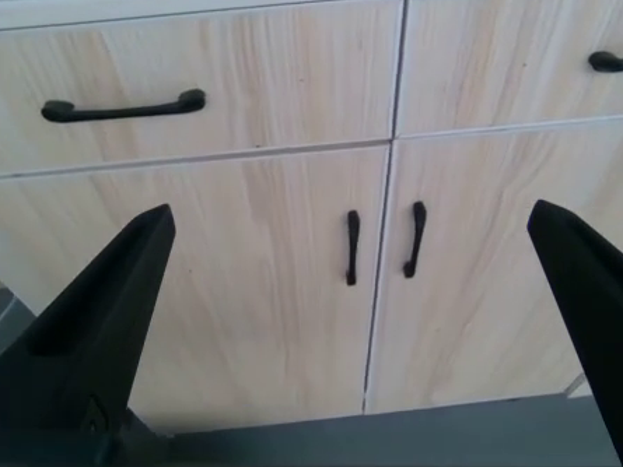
Going straight from the surface at [276, 25] to the surface at [9, 271] covers 43.0 centimeters.
Between the surface at [452, 401] and the surface at [70, 213], the distance is 85.3 centimeters.
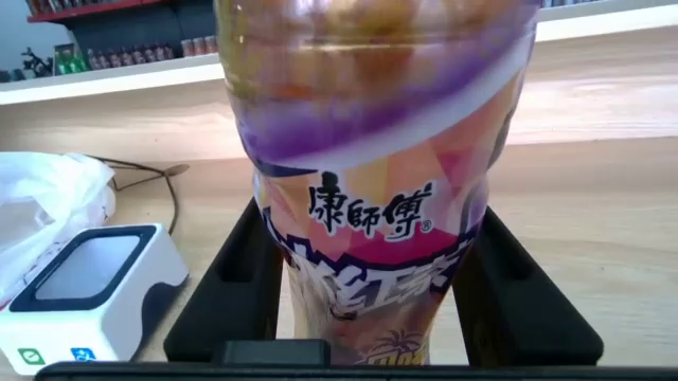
Going straight from the surface at [67, 134] to the surface at [600, 130] covers 93.9 centimeters.
Between the surface at [314, 313] and the surface at [557, 144], the distance is 50.5 centimeters.
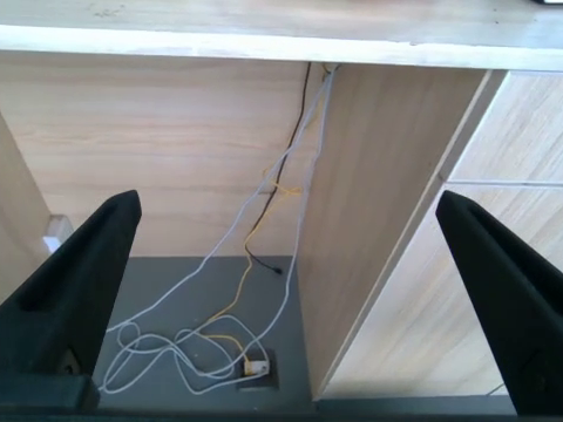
Going straight from the surface at [372, 93] to the surface at [209, 203] covers 63.5 centimeters.
Between the surface at [223, 208] and the surface at [371, 101], the distance is 62.3 centimeters.
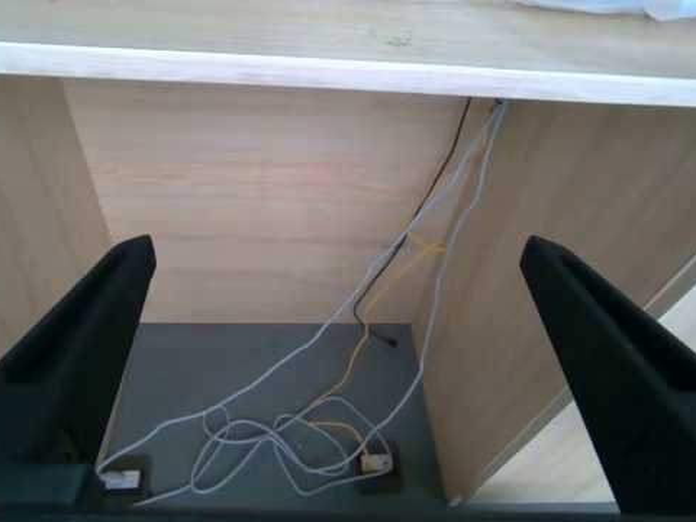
Going straight from the surface at [496, 112] to the surface at [489, 361] covers 44.0 centimeters.
Between the surface at [316, 126] and the surface at [238, 367], the distance is 63.6 centimeters.
